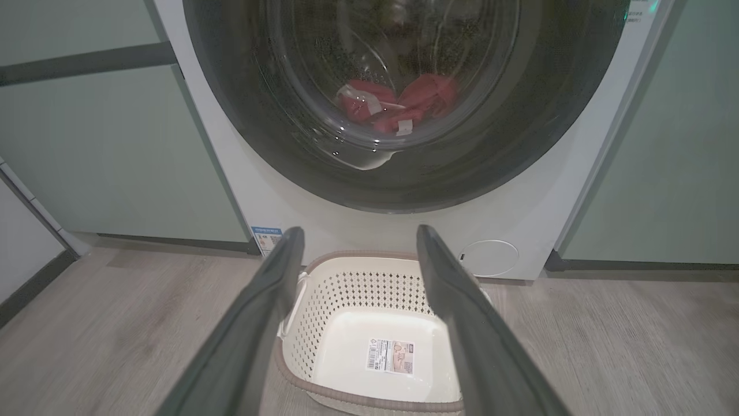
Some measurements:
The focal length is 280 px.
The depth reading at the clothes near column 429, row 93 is 48cm.
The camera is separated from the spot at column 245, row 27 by 35cm.
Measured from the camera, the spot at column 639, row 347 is 52cm away.
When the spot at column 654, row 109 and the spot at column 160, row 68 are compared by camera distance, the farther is the spot at column 160, row 68.
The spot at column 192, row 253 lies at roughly 81cm from the camera.
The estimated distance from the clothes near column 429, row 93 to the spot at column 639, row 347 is 62cm.
